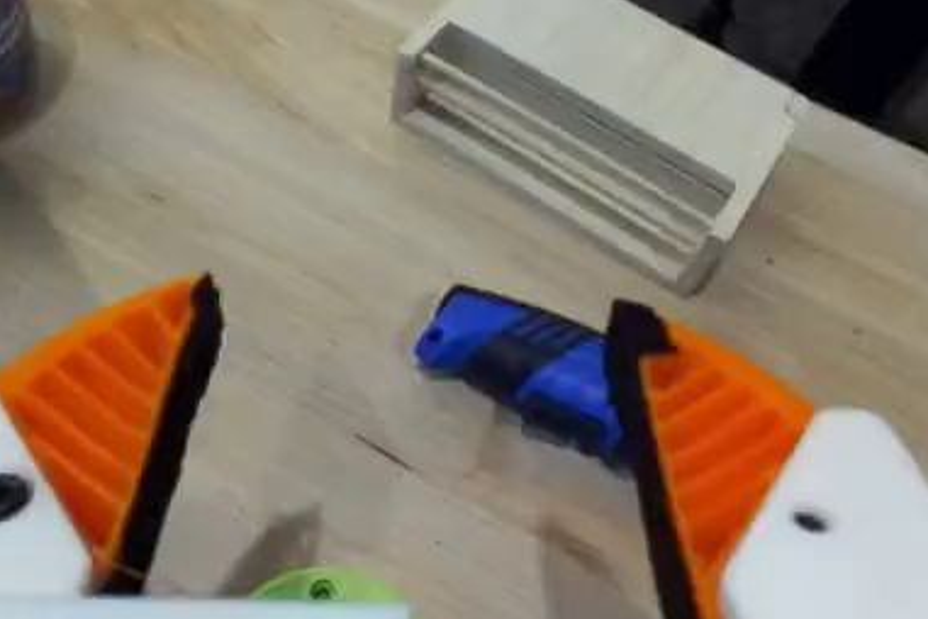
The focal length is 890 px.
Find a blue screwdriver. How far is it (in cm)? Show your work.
Pixel: (529, 361)
Opposite edges: (517, 413), (562, 315)
Apparent size = √((562 − 517)² + (413 − 315)²) = 108 px
Actual size ≈ 4.7 cm
Distance = focal length × actual size / apparent size = 890 × 4.7 / 108 = 38.7 cm
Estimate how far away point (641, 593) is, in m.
0.374
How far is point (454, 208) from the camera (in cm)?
46.3
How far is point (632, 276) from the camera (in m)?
0.451
